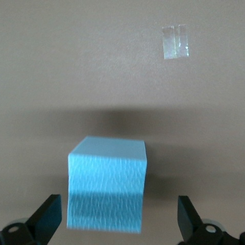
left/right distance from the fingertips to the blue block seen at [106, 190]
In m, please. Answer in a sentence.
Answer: For the fingers to line up with the blue block seen at [106, 190], the hand should shift 0.009 m left.
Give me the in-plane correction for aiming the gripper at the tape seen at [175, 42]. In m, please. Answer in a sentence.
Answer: Depth aside, aligning with the tape seen at [175, 42] needs a move of 0.051 m right and 0.138 m up.
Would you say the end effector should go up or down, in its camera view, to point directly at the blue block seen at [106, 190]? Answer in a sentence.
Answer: To line up on the blue block seen at [106, 190], the camera view shows the gripper should go up.
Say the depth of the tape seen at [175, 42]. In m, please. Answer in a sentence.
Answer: The estimated depth of the tape seen at [175, 42] from the camera is 0.189 m.
